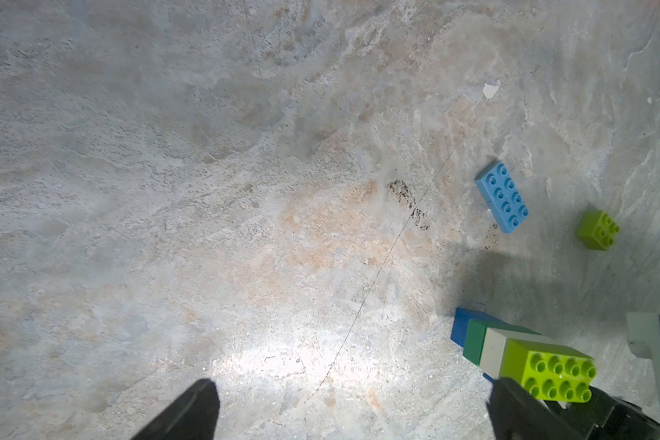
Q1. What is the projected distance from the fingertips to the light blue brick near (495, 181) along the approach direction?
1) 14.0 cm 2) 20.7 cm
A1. 2

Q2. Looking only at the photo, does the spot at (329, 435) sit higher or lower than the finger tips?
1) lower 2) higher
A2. 1

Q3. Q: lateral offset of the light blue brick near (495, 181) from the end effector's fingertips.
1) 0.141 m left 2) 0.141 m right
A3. 2

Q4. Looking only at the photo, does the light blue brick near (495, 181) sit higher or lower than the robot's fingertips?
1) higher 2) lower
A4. 1

